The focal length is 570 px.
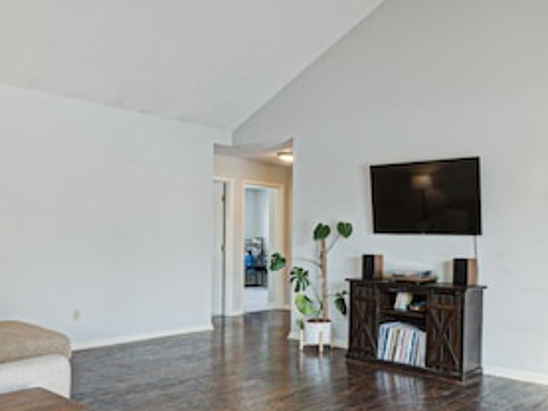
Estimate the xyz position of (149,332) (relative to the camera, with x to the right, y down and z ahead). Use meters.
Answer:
(-1.33, 1.41, 6.39)

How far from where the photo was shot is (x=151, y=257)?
6498mm

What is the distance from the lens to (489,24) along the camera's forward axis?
473 centimetres

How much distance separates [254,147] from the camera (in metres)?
7.08

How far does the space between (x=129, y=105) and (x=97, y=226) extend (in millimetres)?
1292

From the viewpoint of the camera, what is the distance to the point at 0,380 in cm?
238

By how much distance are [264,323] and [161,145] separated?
2556mm

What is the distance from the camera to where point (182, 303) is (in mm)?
6733

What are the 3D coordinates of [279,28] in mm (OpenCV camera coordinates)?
(90, -1667, 5614)

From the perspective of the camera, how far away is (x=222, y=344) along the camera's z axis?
5.96 m

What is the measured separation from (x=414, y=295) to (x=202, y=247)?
294 cm

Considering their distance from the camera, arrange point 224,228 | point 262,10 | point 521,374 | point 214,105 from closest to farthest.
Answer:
1. point 521,374
2. point 262,10
3. point 214,105
4. point 224,228

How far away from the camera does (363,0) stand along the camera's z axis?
5.55 metres

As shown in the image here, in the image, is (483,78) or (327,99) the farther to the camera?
(327,99)

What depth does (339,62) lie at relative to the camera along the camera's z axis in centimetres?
599

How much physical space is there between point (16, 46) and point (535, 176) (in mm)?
4277

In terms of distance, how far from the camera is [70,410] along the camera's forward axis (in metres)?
2.12

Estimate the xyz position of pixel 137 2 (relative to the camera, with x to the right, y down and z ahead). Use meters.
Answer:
(-1.05, -1.59, 4.84)

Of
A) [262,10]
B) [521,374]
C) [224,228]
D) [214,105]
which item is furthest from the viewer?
[224,228]

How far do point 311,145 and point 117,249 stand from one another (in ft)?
7.60

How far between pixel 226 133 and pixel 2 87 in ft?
8.21

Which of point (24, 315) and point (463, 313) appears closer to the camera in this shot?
point (463, 313)

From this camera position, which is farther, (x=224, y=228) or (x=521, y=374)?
(x=224, y=228)
